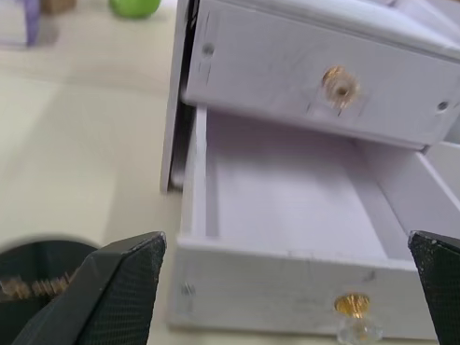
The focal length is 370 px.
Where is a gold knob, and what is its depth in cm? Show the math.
Location: (341, 87)
Endpoints: (327, 98), (350, 75)
Size in the image = sqrt((350 - 327)**2 + (98 - 75)**2) = 33 px
Real size ~ 1.6 cm
Depth = focal length * real size / size in the image = 370 * 1.6 / 33 = 17.9 cm
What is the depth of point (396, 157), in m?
0.241
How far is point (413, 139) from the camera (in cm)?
21.4
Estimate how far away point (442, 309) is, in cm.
8.5
